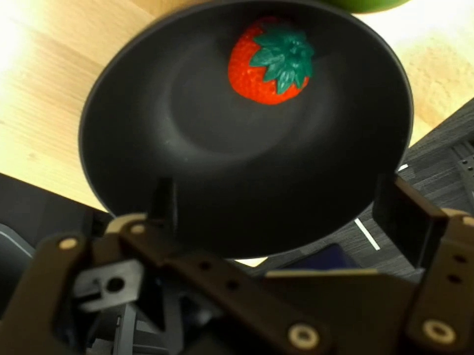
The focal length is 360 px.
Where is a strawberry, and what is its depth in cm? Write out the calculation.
Pixel: (273, 52)
Endpoints: (249, 99), (294, 28)
Apparent span = √((294 - 249)² + (99 - 28)²) = 84 px
True span ≈ 4.4 cm
Depth = focal length × true span / apparent span = 360 × 4.4 / 84 = 18.9 cm
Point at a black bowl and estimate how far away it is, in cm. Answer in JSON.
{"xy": [273, 166], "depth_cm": 26.2}
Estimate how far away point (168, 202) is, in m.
0.13
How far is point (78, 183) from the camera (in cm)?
28.4
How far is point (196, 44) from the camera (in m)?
0.21
